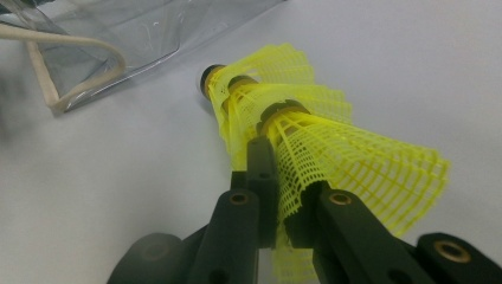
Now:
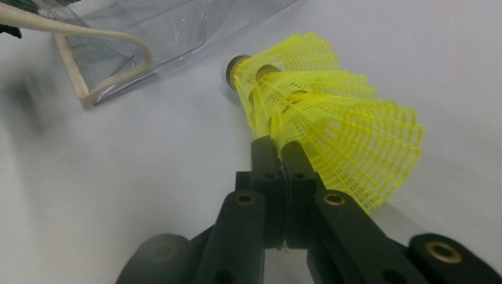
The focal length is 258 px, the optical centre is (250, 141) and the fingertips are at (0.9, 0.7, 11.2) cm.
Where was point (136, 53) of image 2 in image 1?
[110, 58]
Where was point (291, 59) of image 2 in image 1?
[267, 70]
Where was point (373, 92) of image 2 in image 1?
[349, 109]
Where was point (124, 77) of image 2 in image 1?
[97, 83]
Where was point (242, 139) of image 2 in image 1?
[216, 150]
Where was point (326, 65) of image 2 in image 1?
[301, 77]
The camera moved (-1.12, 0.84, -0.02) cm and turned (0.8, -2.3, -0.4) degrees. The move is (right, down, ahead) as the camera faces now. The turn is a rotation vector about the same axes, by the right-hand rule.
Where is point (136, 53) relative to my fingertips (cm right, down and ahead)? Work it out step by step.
Match in image 1: (110, 58)
Lens distortion: small
Corrected for the turn = (110, 58) rotated by (-0.8, 2.3, 0.4) degrees = (124, 63)
Shift in x = 124 - 136 = -12 px
Pixels from centre = 124 - 250 = -126 px
Depth = (focal length · move right - pixels from centre · move ahead) / shift = (258 · (-1.12) - (-126) · (-0.02)) / (-12) = (-288.96 - 2.52) / (-12) = -291.48 / (-12) = 24.3 cm
Right of the camera = (x - centre x) · depth / focal length = (136 - 250) · 24.3 / 258 = -10.7 cm
Down from the camera = (y - centre y) · depth / focal length = (53 - 141) · 24.3 / 258 = -8.3 cm
From the fingertips = (right, down, depth) - fingertips = (-10.7, -8.3, 24.3) - (0.9, 0.7, 11.2) = (-11.6, -9.0, 13.1) cm
Between the fingers? no
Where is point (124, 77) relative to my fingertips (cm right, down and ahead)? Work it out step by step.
Match in image 1: (97, 83)
Lens distortion: small
Corrected for the turn = (97, 83) rotated by (-0.8, 2.3, 0.4) degrees = (111, 87)
Shift in x = 111 - 124 = -13 px
Pixels from centre = 111 - 250 = -139 px
Depth = (focal length · move right - pixels from centre · move ahead) / shift = (258 · (-1.12) - (-139) · (-0.02)) / (-13) = (-288.96 - 2.78) / (-13) = -291.74 / (-13) = 22.4 cm
Right of the camera = (x - centre x) · depth / focal length = (124 - 250) · 22.4 / 258 = -10.9 cm
Down from the camera = (y - centre y) · depth / focal length = (77 - 141) · 22.4 / 258 = -5.6 cm
From the fingertips = (right, down, depth) - fingertips = (-10.9, -5.6, 22.4) - (0.9, 0.7, 11.2) = (-11.8, -6.3, 11.2) cm
Between the fingers? no
